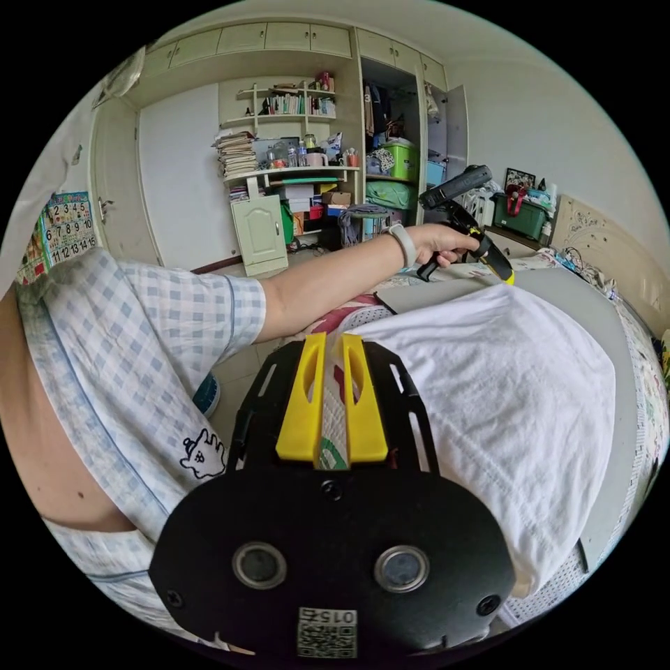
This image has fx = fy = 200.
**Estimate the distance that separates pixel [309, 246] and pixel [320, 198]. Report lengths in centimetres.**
68 cm

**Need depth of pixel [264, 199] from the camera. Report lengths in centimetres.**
153 cm

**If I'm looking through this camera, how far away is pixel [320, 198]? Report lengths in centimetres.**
202 cm

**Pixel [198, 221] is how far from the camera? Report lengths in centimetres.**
179 cm

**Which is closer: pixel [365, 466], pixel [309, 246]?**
Pixel [365, 466]

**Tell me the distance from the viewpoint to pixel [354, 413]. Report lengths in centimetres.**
7 cm

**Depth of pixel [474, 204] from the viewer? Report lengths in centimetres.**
139 cm

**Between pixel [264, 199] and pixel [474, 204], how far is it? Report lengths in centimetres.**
206 cm

